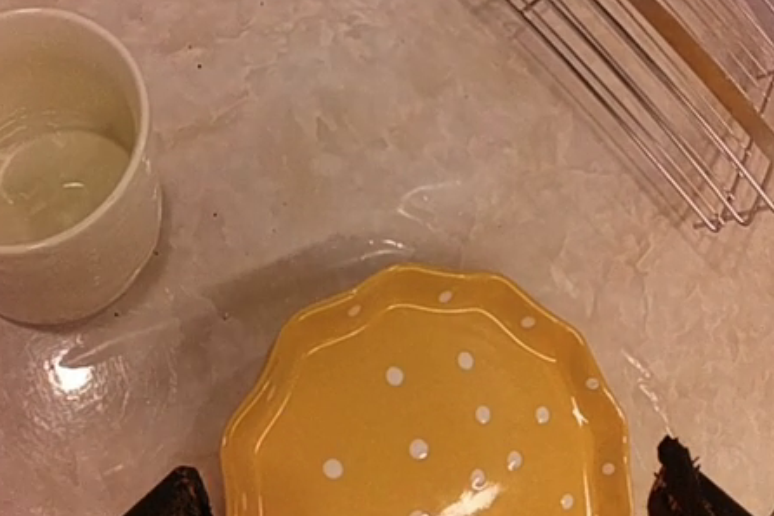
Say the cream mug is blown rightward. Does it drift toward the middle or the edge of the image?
the middle
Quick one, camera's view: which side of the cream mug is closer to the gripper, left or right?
right
